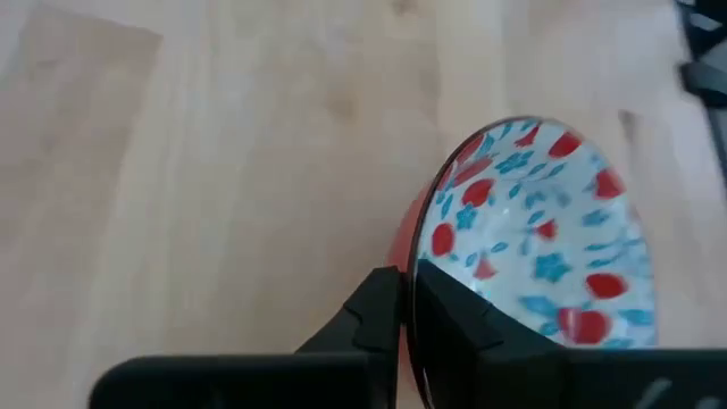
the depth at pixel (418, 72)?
About 0.205 m from the camera.
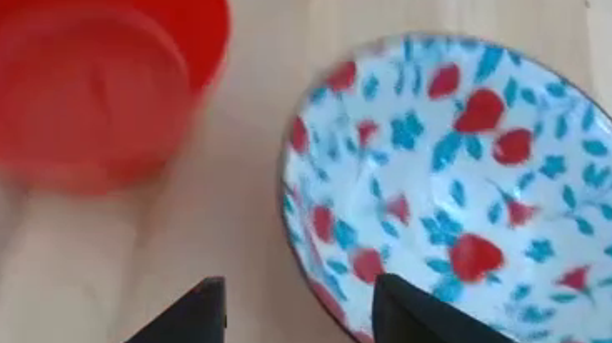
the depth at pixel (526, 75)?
About 0.197 m from the camera.
